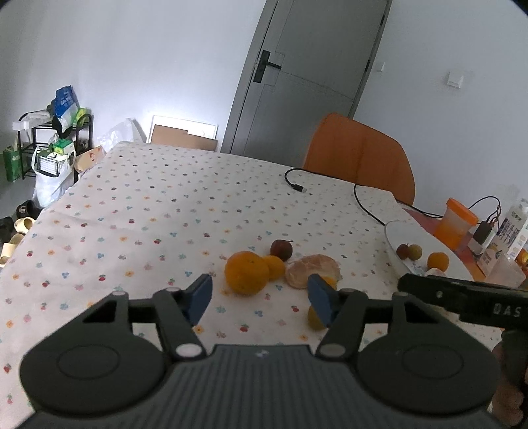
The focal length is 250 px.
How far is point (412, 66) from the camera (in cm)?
107.4
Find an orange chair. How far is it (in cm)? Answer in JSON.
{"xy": [360, 155], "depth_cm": 80.1}
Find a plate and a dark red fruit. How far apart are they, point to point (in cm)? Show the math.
Plate: at (426, 244), depth ≈ 38.6 cm
Dark red fruit: at (281, 249), depth ≈ 26.8 cm
Offset in the image plane ≈ 28.8 cm
Depth offset = 38.6 - 26.8 = 11.8 cm
Distance = √(offset in the image plane² + depth offset²) = √(28.8² + 11.8²) = 31.1 cm
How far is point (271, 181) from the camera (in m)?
0.458
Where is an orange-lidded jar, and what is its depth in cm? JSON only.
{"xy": [455, 223], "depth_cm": 45.7}
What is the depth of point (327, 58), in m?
1.415
